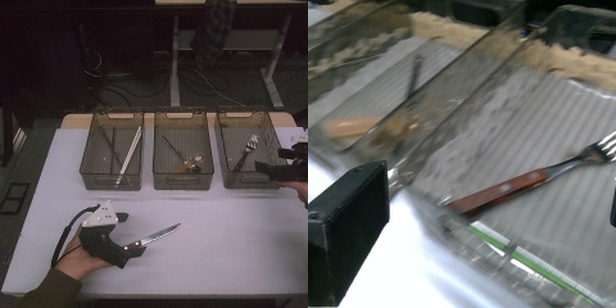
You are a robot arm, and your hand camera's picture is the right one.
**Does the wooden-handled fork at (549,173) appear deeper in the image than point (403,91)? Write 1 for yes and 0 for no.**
0

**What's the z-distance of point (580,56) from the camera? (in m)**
approx. 0.312 m

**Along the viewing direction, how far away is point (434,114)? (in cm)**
approx. 25.0 cm

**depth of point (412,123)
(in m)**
approx. 0.231 m

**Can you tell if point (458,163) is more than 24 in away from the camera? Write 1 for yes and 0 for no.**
0

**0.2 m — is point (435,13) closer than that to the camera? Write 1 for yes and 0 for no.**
0

